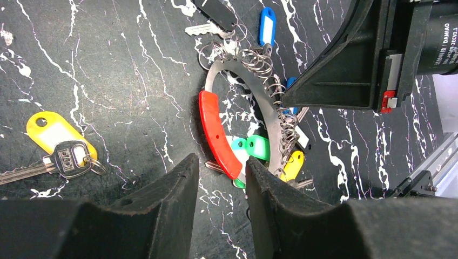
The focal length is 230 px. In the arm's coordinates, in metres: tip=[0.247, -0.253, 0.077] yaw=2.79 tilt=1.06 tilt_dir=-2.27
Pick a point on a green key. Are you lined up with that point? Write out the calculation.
Green key: at (256, 145)
Where the gripper would land, going straight down: (184, 157)
Gap right in the image: about 0.072 m
Gap up in the image: about 0.012 m
Image right, in the arm's axes = (cos(yaw), sin(yaw)) = (cos(2.79), sin(2.79)) = (-0.939, 0.344)
Image up, in the arm's axes = (-sin(yaw), cos(yaw)) = (-0.344, -0.939)
Move = gap right * image right + gap up * image up = 0.072 * (-0.939, 0.344) + 0.012 * (-0.344, -0.939) = (-0.072, 0.013) m
Goal = tip + move = (0.247, -0.253) + (-0.072, 0.013) = (0.175, -0.240) m
Distance to move = sqrt((-0.072)^2 + 0.013^2) = 0.073 m
Lined up (within 0.02 m)? 0.073 >= 0.02, so no
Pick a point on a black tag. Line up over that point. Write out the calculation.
Black tag: at (216, 13)
Where the gripper would land, going straight down: (184, 157)
Gap right in the image: about 0.028 m
Gap up in the image: about 0.138 m
Image right, in the arm's axes = (cos(yaw), sin(yaw)) = (cos(2.79), sin(2.79)) = (-0.939, 0.344)
Image up, in the arm's axes = (-sin(yaw), cos(yaw)) = (-0.344, -0.939)
Move = gap right * image right + gap up * image up = 0.028 * (-0.939, 0.344) + 0.138 * (-0.344, -0.939) = (-0.074, -0.120) m
Goal = tip + move = (0.247, -0.253) + (-0.074, -0.120) = (0.173, -0.373) m
Distance to move = sqrt((-0.074)^2 + (-0.120)^2) = 0.141 m
Lined up already (within 0.02 m)? 0.141 >= 0.02, so no
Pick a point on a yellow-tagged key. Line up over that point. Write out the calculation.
Yellow-tagged key: at (49, 130)
Where the gripper would land, going straight down: (184, 157)
Gap right in the image: about -0.095 m
Gap up in the image: about 0.018 m
Image right, in the arm's axes = (cos(yaw), sin(yaw)) = (cos(2.79), sin(2.79)) = (-0.939, 0.344)
Image up, in the arm's axes = (-sin(yaw), cos(yaw)) = (-0.344, -0.939)
Move = gap right * image right + gap up * image up = -0.095 * (-0.939, 0.344) + 0.018 * (-0.344, -0.939) = (0.083, -0.050) m
Goal = tip + move = (0.247, -0.253) + (0.083, -0.050) = (0.330, -0.303) m
Distance to move = sqrt(0.083^2 + (-0.050)^2) = 0.097 m
Lined up already (within 0.02 m)? 0.097 >= 0.02, so no
